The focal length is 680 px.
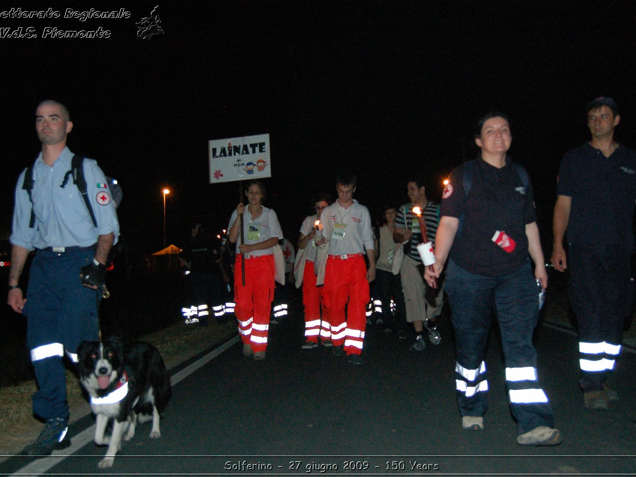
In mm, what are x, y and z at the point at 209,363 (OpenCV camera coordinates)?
(-1341, 1557, 8436)

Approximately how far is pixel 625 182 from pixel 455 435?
2534mm

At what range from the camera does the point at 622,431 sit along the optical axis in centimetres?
478

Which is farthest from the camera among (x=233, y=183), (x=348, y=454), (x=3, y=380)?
(x=233, y=183)

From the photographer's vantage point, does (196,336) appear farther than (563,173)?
Yes

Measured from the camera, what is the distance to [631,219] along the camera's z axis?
18.3ft

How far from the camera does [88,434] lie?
5214mm

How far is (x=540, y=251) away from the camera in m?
4.79

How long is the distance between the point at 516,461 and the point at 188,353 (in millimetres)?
5848

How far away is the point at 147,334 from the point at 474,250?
8.86 meters

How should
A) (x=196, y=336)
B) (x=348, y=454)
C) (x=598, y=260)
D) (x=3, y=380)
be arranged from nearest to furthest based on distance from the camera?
(x=348, y=454) < (x=598, y=260) < (x=3, y=380) < (x=196, y=336)

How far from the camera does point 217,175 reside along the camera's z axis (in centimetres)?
1233

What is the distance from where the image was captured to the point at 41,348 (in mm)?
4807

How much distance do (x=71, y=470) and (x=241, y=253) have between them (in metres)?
4.77

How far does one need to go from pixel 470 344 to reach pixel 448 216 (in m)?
0.93

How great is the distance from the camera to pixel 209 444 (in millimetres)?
4787

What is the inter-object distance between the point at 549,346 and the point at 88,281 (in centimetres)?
654

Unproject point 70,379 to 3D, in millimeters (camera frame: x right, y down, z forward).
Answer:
(-2645, 1508, 7295)

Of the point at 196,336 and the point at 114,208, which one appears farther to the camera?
the point at 196,336

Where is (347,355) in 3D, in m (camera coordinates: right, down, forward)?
(0.36, 1.43, 8.30)

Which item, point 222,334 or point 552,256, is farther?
point 222,334

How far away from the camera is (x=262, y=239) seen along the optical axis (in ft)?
29.4

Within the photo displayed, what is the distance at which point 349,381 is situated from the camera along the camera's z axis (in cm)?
703
